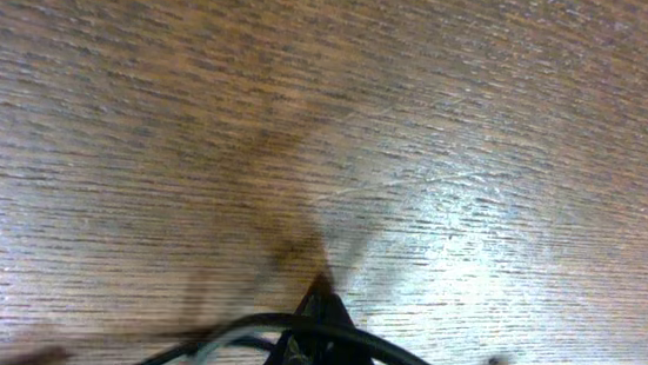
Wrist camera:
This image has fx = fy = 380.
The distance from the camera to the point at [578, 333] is 13 cm.
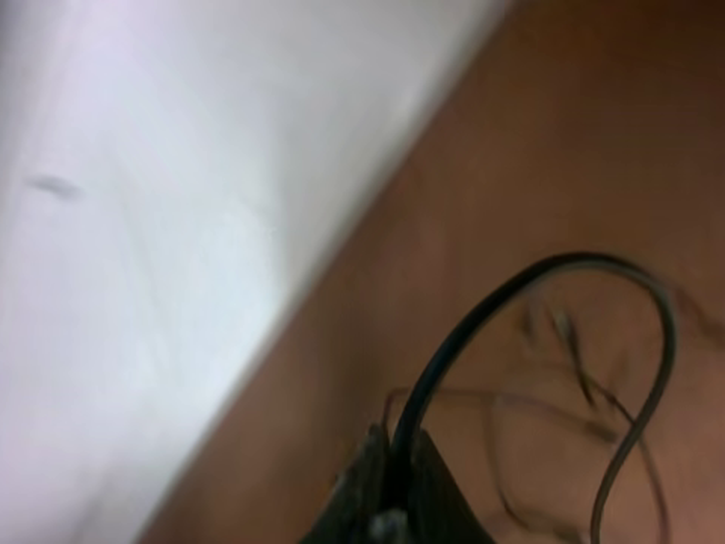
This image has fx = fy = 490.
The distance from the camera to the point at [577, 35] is 49 cm.
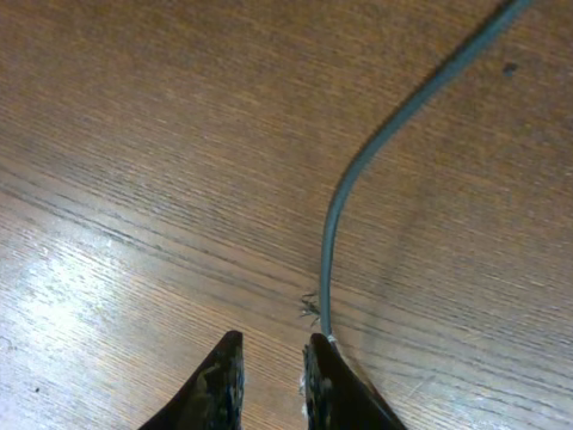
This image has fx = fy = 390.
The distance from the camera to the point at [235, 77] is 17 cm.
